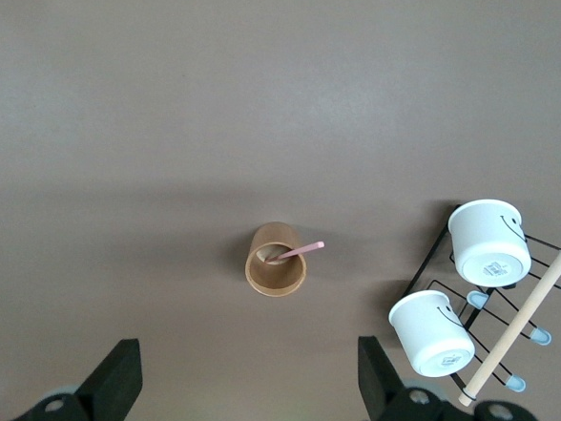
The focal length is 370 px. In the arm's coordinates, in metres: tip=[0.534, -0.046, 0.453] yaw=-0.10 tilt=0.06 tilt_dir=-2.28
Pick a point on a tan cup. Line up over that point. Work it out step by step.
Tan cup: at (276, 279)
Going straight down, the gripper lands at: (275, 197)
Error right in the picture ≈ 0.001 m
Error up in the picture ≈ -0.112 m
Picture right, in the arm's axes = (cos(yaw), sin(yaw)) = (cos(-0.10), sin(-0.10)) = (0.995, -0.100)
Picture up, in the arm's axes = (-sin(yaw), cos(yaw)) = (0.100, 0.995)
Move = error right × picture right + error up × picture up = 0.001 × (0.995, -0.100) + (-0.112) × (0.100, 0.995) = (-0.010, -0.112) m
New position = tip + move = (0.534, -0.046) + (-0.010, -0.112) = (0.524, -0.158) m
Distance to move = √((-0.010)² + (-0.112)²) = 0.112 m
Lined up before moving (within 0.02 m)? 0.112 ≥ 0.02, so no
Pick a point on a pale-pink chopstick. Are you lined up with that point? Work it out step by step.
Pale-pink chopstick: at (316, 245)
Going straight down, the gripper lands at: (275, 197)
Error right in the picture ≈ 0.054 m
Error up in the picture ≈ -0.042 m
Picture right, in the arm's axes = (cos(yaw), sin(yaw)) = (cos(-0.10), sin(-0.10)) = (0.995, -0.100)
Picture up, in the arm's axes = (-sin(yaw), cos(yaw)) = (0.100, 0.995)
Move = error right × picture right + error up × picture up = 0.054 × (0.995, -0.100) + (-0.042) × (0.100, 0.995) = (0.050, -0.047) m
New position = tip + move = (0.534, -0.046) + (0.050, -0.047) = (0.584, -0.093) m
Distance to move = √(0.050² + (-0.047)²) = 0.069 m
Lined up (within 0.02 m)? 0.069 ≥ 0.02, so no
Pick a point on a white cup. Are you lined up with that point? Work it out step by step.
White cup: at (437, 344)
Going straight down, the gripper lands at: (275, 197)
Error right in the picture ≈ 0.212 m
Error up in the picture ≈ -0.172 m
Picture right, in the arm's axes = (cos(yaw), sin(yaw)) = (cos(-0.10), sin(-0.10)) = (0.995, -0.100)
Picture up, in the arm's axes = (-sin(yaw), cos(yaw)) = (0.100, 0.995)
Move = error right × picture right + error up × picture up = 0.212 × (0.995, -0.100) + (-0.172) × (0.100, 0.995) = (0.194, -0.192) m
New position = tip + move = (0.534, -0.046) + (0.194, -0.192) = (0.728, -0.238) m
Distance to move = √(0.194² + (-0.192)²) = 0.273 m
Lined up (within 0.02 m)? 0.273 ≥ 0.02, so no
